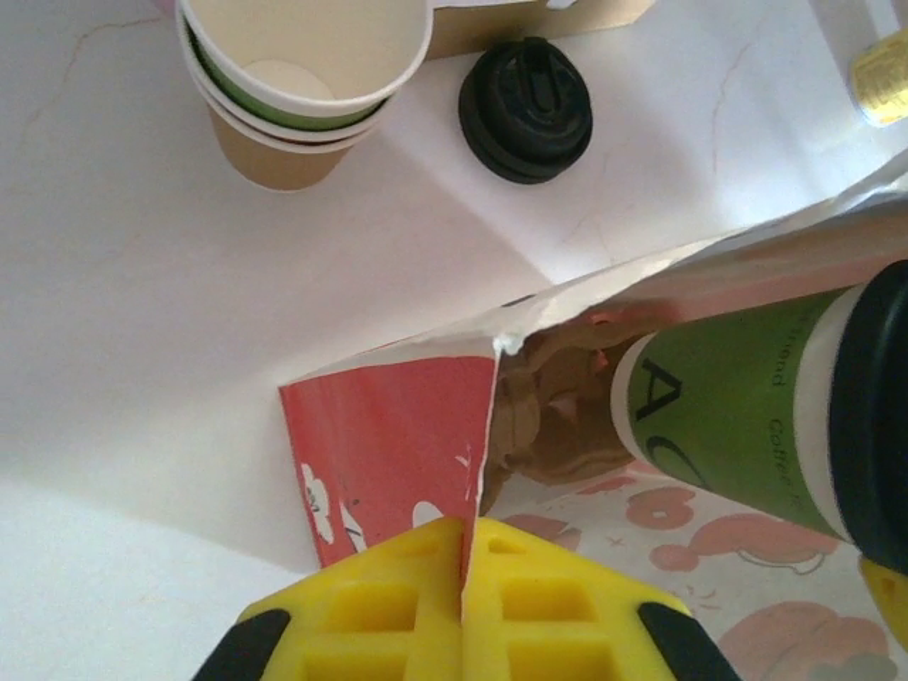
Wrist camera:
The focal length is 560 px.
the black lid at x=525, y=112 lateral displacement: Right by 39 mm.
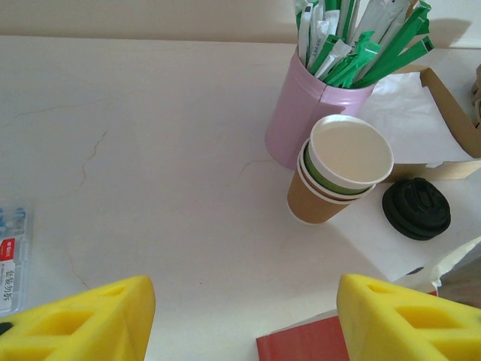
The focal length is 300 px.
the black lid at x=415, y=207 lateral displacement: Right by 232 mm.
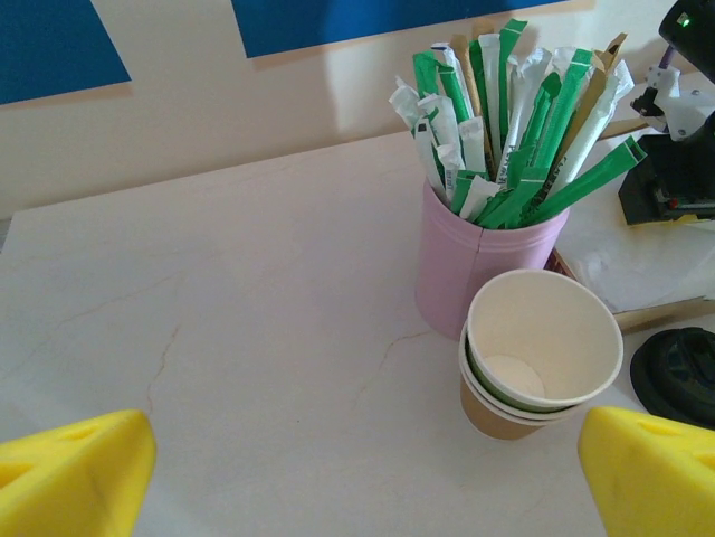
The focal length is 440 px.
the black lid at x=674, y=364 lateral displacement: Right by 246 mm.
